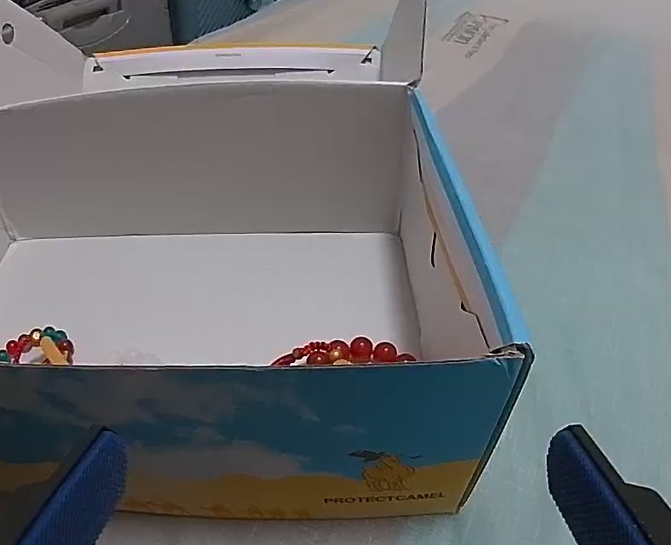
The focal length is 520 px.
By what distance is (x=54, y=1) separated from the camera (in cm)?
77.4

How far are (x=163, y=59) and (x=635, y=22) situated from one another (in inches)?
42.33

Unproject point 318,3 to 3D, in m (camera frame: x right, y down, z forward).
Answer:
(-0.040, -0.607, 1.074)

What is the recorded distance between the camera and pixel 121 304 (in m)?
0.333

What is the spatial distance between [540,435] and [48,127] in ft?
1.242

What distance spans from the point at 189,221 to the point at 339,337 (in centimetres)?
15.5

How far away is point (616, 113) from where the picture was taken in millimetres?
688

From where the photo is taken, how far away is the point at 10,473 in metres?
0.201

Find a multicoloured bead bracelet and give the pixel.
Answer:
(37, 344)

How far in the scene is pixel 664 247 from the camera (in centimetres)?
40.1

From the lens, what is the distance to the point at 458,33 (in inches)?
37.71

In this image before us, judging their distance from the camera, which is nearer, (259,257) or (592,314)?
(592,314)

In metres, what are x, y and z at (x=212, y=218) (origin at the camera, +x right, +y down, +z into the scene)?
(-0.092, -0.041, 0.384)

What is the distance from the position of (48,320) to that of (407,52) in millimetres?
326

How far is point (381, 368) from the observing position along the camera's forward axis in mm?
152

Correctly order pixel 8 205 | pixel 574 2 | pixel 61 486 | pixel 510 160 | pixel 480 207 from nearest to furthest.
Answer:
pixel 61 486 < pixel 8 205 < pixel 480 207 < pixel 510 160 < pixel 574 2

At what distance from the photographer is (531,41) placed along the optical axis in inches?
37.08

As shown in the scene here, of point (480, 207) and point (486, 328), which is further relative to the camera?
point (480, 207)

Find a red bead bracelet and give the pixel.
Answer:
(350,353)

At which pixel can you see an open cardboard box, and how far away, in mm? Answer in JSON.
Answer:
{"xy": [176, 432], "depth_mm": 173}
